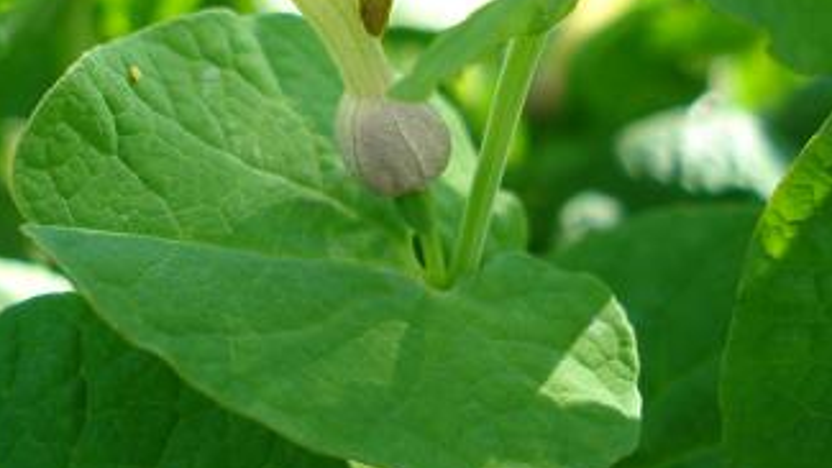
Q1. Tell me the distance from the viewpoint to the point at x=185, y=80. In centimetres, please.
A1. 26.1cm

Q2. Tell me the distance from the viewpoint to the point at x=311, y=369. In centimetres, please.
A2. 23.1cm

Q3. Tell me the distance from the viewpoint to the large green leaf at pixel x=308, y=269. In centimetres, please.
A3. 24.3cm

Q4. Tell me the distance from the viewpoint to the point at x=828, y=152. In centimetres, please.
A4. 24.0cm

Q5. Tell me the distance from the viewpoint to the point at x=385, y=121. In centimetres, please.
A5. 25.1cm

